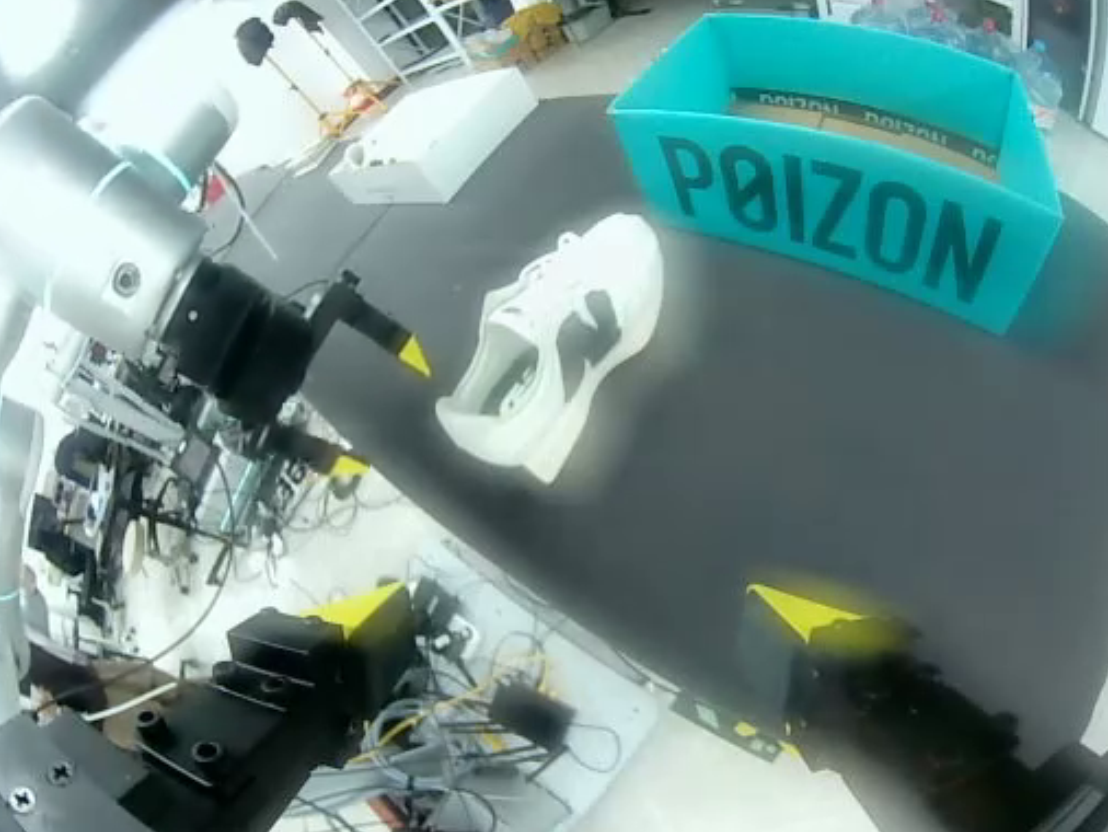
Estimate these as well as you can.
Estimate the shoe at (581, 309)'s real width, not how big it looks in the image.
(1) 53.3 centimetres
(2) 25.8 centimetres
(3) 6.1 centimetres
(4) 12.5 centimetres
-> 4
